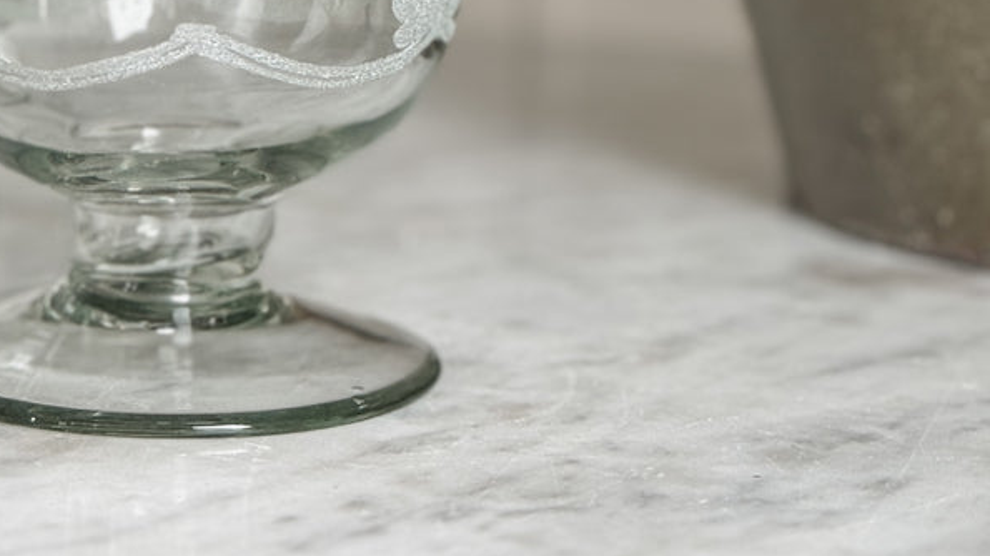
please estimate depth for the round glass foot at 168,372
53.3cm
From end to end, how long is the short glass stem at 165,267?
3.0cm
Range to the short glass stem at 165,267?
55.1cm
